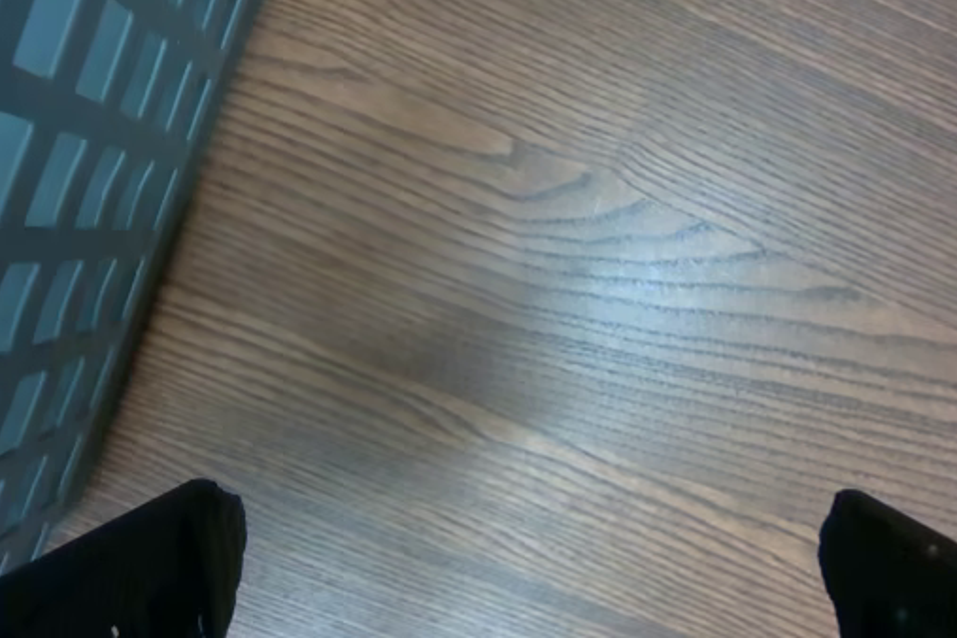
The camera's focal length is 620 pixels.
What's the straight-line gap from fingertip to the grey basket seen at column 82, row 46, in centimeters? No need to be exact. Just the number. 16
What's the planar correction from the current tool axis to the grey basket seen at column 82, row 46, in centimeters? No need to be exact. 11 to the left and 6 up
